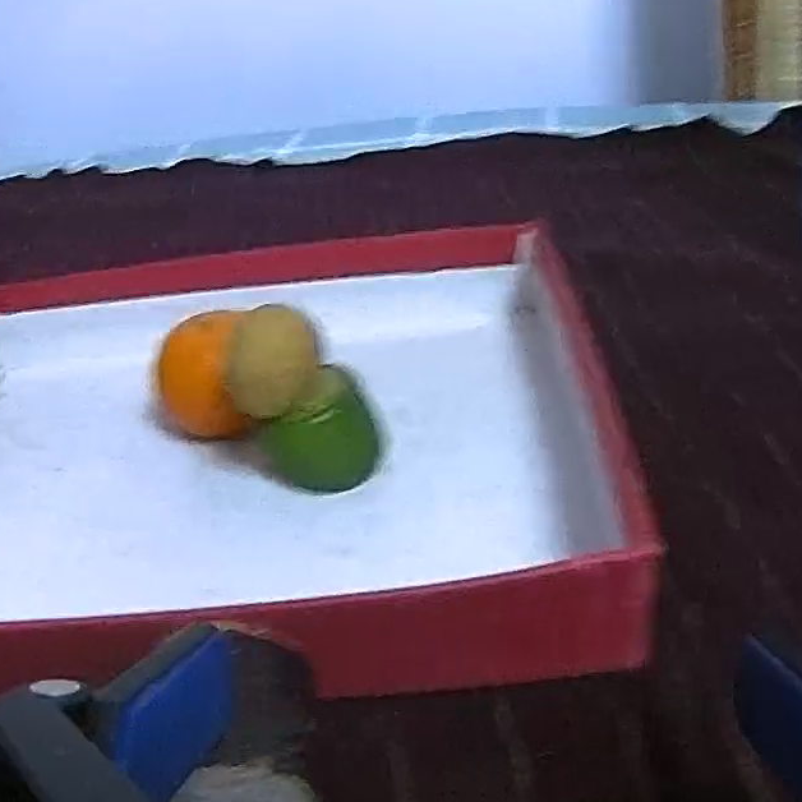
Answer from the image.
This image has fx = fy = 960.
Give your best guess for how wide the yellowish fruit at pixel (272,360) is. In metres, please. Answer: roughly 0.023m
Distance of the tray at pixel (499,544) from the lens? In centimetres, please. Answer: roughly 24.0cm
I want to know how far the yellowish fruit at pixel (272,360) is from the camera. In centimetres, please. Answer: roughly 23.9cm
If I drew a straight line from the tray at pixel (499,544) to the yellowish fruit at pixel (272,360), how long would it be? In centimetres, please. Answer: roughly 7.4cm
